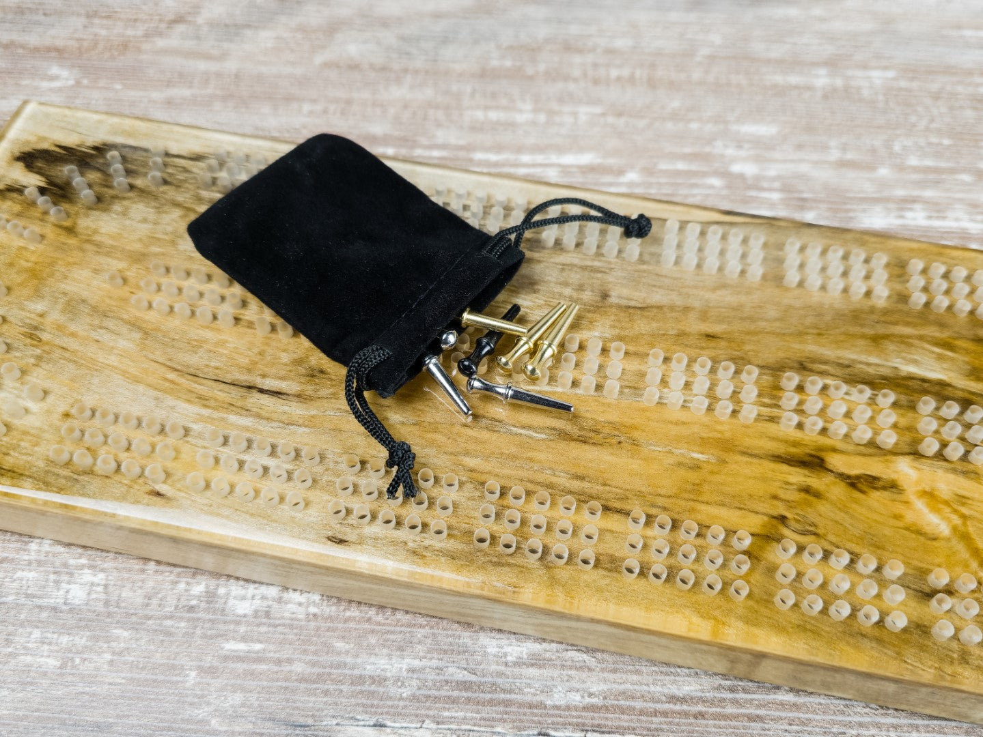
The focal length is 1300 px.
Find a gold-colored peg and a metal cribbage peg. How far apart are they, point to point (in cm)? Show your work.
Gold-colored peg: pixel (550, 344), depth ≈ 38.7 cm
Metal cribbage peg: pixel (517, 394), depth ≈ 37.9 cm
Difference in the image plane ≈ 1.8 cm
Depth difference = 38.7 - 37.9 = 0.8 cm
Total distance = √(difference in the image plane² + depth difference²) = √(1.8² + 0.8²) = 2.0 cm
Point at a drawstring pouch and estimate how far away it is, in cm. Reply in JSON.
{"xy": [365, 267], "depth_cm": 39.1}
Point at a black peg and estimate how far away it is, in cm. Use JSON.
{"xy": [485, 345], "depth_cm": 38.4}
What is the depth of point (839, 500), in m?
0.37
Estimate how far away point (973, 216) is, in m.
0.50
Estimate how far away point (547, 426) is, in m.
0.38
